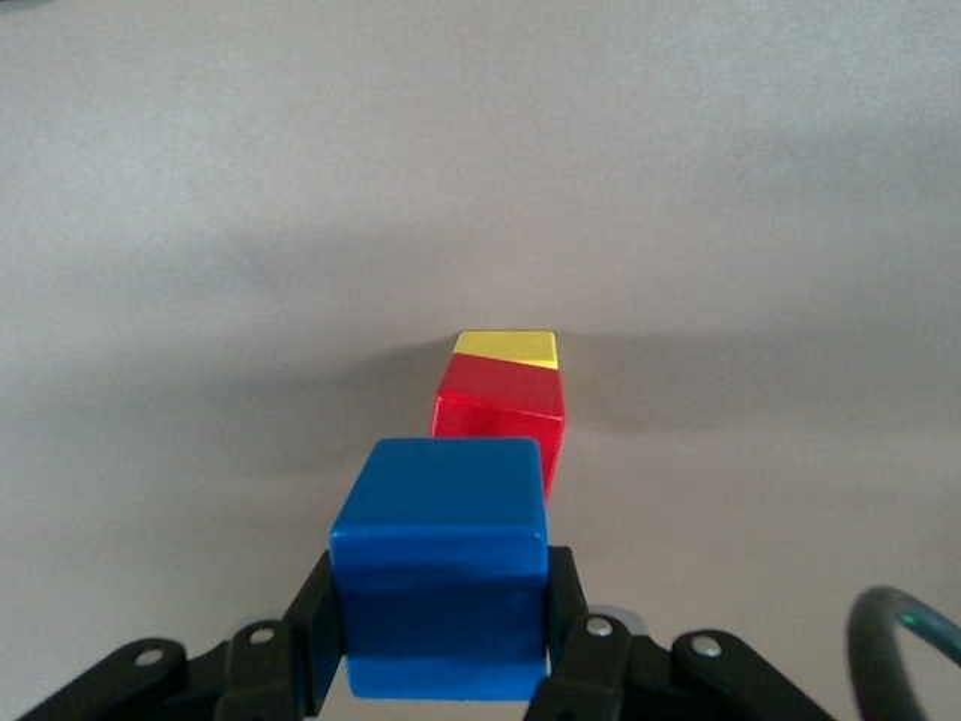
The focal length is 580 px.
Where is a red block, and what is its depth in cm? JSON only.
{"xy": [502, 419], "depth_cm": 21.5}
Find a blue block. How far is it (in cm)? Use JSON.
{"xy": [437, 586], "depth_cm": 13.2}
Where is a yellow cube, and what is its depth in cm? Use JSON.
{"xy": [508, 349], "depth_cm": 28.0}
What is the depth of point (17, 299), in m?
0.323
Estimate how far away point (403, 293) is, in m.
0.304
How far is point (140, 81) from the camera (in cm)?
27.8
